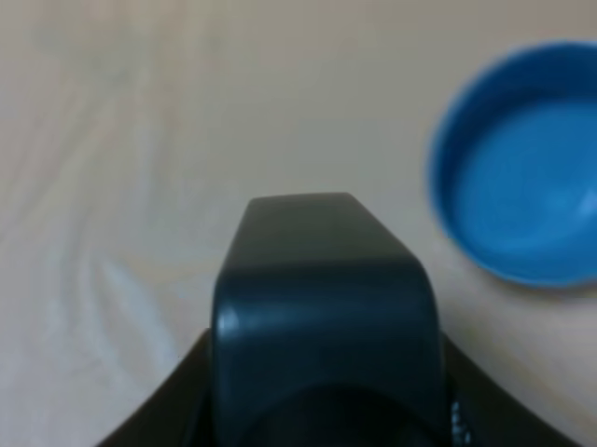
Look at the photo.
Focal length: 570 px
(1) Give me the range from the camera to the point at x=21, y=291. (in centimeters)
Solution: 35.3 centimetres.
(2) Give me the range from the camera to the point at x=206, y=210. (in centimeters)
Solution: 33.8 centimetres.
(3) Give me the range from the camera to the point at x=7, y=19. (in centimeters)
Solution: 33.5 centimetres.
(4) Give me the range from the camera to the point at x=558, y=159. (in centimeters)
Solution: 31.6 centimetres.
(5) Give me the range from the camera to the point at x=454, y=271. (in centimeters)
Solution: 33.0 centimetres.
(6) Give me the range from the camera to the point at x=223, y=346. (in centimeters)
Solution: 8.5 centimetres.
